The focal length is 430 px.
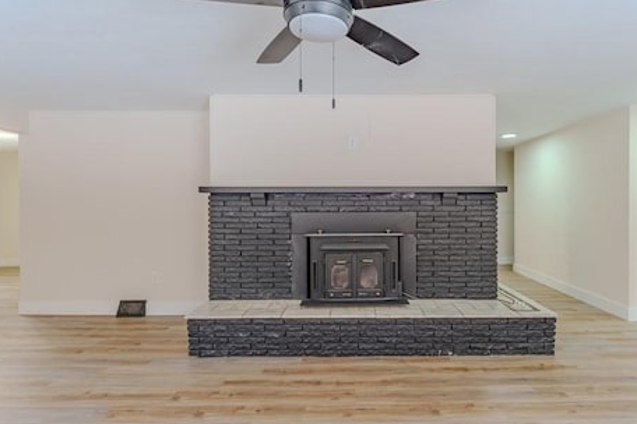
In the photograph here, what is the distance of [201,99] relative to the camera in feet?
13.8

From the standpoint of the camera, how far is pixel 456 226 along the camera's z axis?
386 cm

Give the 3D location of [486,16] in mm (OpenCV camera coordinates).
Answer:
(893, -1040, 2171)

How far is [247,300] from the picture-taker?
3932 mm

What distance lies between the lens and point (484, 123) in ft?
12.7

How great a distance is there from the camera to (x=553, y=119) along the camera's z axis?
15.6 ft

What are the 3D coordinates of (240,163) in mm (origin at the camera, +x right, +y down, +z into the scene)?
(-721, -460, 4103)

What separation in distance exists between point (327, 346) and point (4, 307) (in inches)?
161

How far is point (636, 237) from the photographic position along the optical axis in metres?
4.07

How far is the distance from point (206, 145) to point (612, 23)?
12.4 ft

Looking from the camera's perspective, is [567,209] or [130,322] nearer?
[130,322]

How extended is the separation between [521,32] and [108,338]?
4055 mm

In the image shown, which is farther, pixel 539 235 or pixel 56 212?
pixel 539 235

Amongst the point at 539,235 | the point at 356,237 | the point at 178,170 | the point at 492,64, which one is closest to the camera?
the point at 492,64

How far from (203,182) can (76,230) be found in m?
1.48

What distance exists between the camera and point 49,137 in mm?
4869

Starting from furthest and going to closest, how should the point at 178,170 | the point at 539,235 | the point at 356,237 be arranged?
1. the point at 539,235
2. the point at 178,170
3. the point at 356,237

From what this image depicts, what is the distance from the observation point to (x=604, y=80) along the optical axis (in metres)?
3.23

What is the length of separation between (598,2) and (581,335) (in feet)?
9.50

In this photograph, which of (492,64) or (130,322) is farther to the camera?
(130,322)

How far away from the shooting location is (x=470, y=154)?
3.90 m

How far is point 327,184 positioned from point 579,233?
3346 millimetres

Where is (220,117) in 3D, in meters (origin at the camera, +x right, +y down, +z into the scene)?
(-0.91, -0.89, 4.08)
